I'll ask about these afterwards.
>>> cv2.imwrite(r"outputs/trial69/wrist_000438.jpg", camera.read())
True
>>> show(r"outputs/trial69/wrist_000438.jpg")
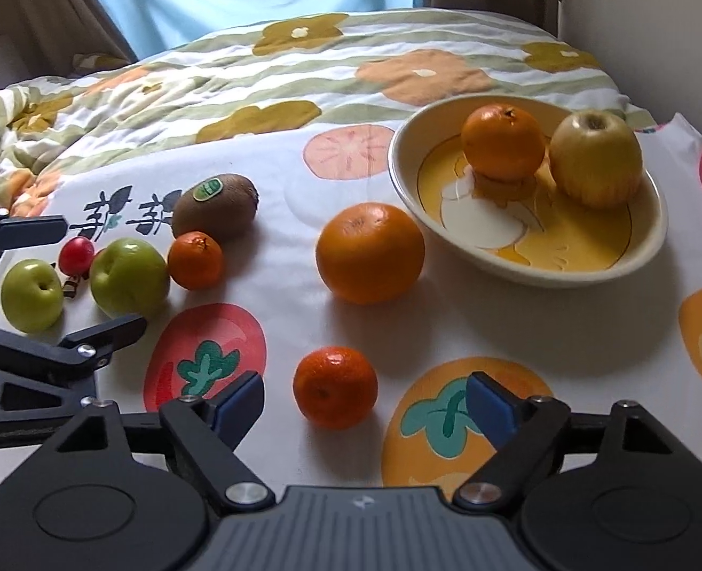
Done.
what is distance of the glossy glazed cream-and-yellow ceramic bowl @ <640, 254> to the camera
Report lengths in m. roughly 0.186 meters
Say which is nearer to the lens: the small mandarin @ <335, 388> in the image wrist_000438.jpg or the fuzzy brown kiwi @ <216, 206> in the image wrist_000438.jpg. the small mandarin
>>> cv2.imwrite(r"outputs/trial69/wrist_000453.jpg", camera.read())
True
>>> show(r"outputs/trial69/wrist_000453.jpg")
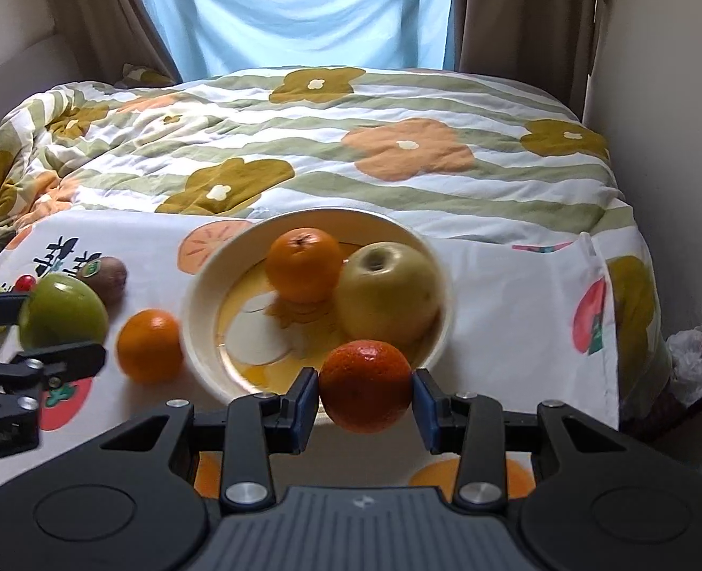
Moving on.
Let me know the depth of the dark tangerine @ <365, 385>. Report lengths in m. roughly 0.129 meters
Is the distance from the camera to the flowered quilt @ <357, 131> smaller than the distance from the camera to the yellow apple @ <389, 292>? no
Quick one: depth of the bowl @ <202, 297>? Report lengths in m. roughly 0.296 meters
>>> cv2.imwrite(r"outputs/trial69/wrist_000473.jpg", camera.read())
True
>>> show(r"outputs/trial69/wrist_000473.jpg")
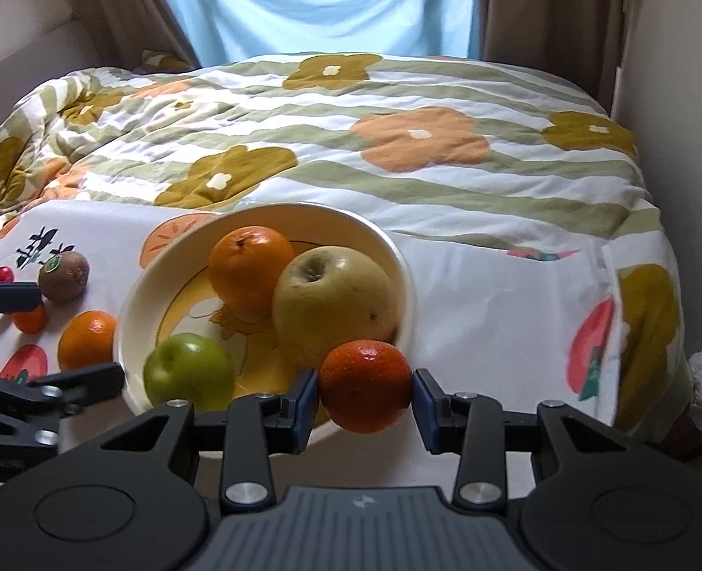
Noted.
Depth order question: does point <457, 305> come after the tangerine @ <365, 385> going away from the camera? yes
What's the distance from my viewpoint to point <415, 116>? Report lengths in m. roughly 0.814 meters
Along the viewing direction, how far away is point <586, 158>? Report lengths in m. roughly 0.647 meters
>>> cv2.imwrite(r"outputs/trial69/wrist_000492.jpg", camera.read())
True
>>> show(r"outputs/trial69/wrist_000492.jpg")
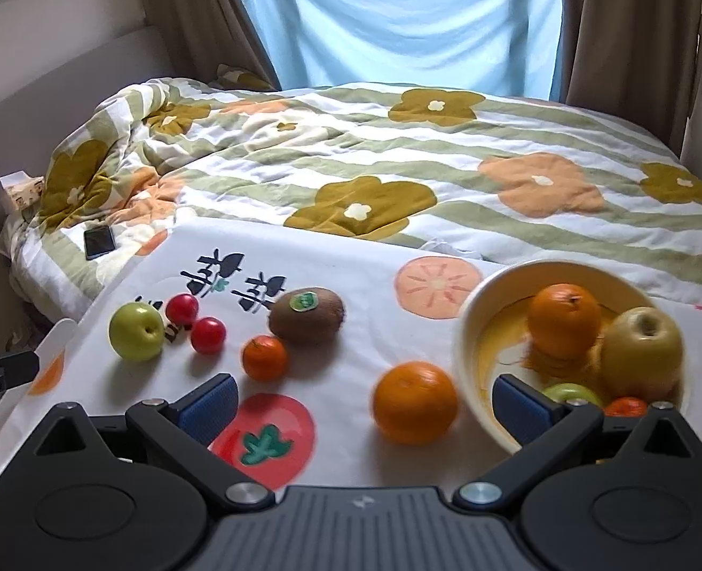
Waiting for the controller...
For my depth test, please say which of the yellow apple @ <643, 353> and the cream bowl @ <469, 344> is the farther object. the cream bowl
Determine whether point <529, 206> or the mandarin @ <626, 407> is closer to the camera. the mandarin @ <626, 407>
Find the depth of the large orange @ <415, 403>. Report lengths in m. roughly 0.237 meters
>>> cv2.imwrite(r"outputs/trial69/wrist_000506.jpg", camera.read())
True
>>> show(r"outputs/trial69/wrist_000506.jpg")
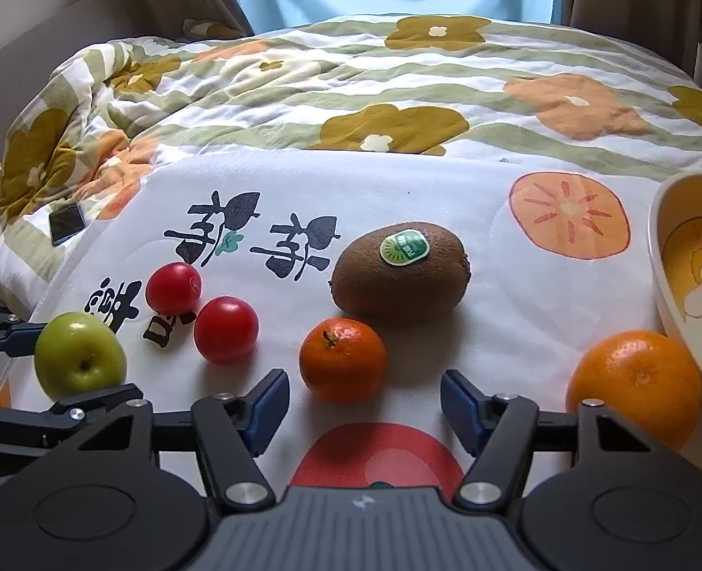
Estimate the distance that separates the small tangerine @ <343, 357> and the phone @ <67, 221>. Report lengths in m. roughly 0.780 meters
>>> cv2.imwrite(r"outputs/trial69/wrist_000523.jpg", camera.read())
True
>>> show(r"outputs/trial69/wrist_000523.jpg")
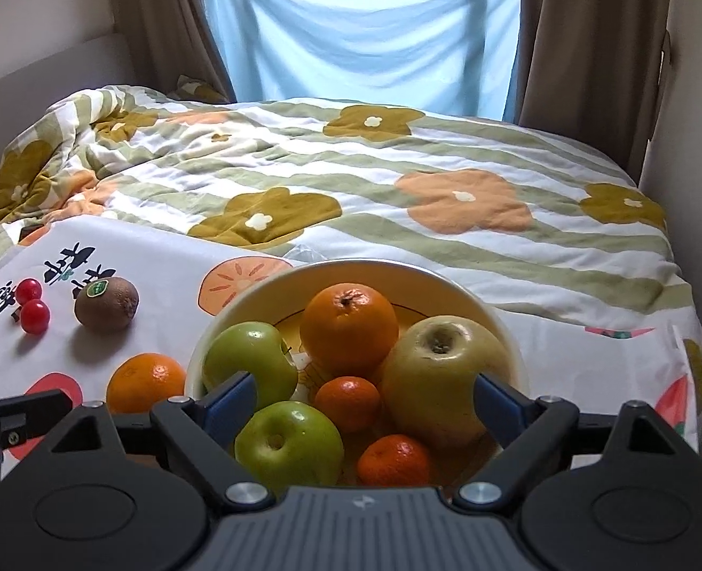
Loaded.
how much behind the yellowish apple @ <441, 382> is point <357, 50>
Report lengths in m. roughly 1.172 meters
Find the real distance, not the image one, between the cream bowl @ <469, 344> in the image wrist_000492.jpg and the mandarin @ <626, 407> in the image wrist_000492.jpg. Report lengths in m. roughly 0.127 meters
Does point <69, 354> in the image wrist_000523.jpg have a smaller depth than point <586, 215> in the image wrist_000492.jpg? yes
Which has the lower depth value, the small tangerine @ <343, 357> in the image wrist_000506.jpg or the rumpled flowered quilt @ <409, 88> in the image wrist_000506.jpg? the small tangerine
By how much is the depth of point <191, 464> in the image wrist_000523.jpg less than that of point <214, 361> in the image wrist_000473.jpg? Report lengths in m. 0.133 meters
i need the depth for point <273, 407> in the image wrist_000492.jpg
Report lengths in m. roughly 0.292 meters
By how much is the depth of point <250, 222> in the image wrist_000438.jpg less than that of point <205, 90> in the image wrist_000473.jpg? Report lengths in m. 0.804 meters
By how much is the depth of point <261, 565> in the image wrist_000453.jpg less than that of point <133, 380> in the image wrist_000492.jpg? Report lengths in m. 0.277 meters
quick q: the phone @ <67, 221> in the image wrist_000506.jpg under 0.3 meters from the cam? no
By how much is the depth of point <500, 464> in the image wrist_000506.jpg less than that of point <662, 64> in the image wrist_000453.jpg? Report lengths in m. 0.557 meters
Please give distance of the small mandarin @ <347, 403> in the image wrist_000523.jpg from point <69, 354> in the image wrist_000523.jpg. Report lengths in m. roughly 0.246 meters
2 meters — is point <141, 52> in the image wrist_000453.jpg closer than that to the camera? yes
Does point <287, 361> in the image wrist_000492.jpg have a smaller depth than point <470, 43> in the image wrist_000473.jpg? yes
